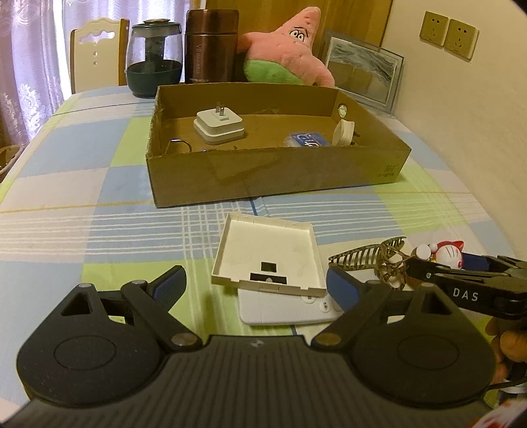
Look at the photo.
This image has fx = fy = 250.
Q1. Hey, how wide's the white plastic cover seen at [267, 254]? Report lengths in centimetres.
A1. 8.7 centimetres

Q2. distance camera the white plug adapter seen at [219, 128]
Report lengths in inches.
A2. 12.8 inches

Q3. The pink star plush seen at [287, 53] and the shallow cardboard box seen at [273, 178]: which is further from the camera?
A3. the pink star plush

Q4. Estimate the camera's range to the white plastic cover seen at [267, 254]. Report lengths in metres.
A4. 0.207 metres

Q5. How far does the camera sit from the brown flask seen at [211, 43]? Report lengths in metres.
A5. 0.392 metres

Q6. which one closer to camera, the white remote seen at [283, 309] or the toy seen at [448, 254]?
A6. the white remote

